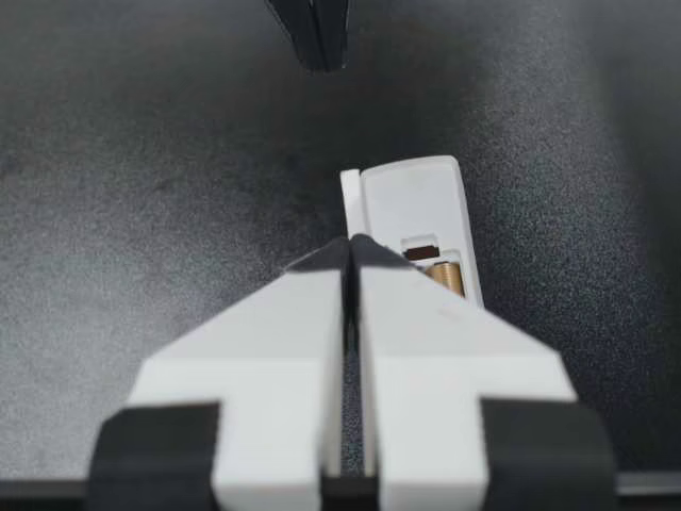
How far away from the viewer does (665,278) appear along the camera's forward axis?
0.29 meters

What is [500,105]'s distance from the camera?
13.17 inches

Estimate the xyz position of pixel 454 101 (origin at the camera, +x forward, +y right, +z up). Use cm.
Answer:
(34.0, 5.9, 8.2)

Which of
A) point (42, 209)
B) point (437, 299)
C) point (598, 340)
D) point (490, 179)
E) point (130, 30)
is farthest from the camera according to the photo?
point (130, 30)

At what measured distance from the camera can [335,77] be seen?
1.173 ft

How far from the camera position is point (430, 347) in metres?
0.07

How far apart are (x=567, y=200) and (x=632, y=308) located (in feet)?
0.19

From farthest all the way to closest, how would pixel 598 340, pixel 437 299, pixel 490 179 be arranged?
1. pixel 490 179
2. pixel 598 340
3. pixel 437 299

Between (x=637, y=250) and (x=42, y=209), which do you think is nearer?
(x=637, y=250)

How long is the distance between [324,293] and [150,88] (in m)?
0.32

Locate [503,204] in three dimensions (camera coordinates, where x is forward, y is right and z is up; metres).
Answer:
(0.314, 0.077, 0.028)

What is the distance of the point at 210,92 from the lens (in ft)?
1.21

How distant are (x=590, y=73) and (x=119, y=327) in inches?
10.22

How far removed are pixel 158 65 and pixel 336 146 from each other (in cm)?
12.1

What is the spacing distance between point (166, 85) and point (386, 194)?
6.10 inches

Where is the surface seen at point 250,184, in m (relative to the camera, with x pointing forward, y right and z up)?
(0.341, -0.044, 0.041)

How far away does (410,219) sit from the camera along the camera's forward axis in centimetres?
29.2

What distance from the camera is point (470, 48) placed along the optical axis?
1.150ft

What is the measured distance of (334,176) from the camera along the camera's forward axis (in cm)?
33.5

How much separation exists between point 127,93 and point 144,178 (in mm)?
58

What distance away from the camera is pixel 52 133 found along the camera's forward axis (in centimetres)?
37.5

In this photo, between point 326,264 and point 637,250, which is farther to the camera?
point 637,250
